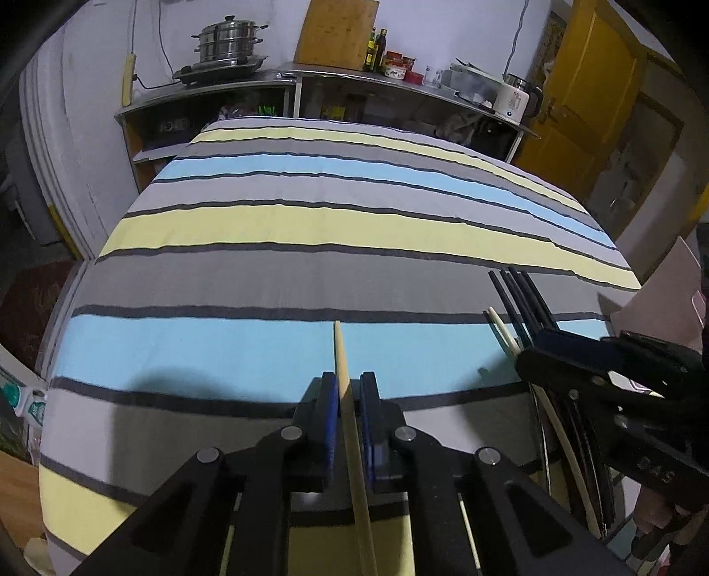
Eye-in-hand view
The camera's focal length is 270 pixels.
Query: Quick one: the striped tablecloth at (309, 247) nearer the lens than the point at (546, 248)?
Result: yep
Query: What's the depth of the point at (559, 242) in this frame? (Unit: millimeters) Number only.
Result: 260
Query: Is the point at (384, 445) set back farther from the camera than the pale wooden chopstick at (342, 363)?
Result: nope
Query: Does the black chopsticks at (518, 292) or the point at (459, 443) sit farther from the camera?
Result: black chopsticks at (518, 292)
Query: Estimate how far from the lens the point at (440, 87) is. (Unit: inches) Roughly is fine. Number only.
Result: 40
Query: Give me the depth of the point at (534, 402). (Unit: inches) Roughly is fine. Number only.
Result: 5
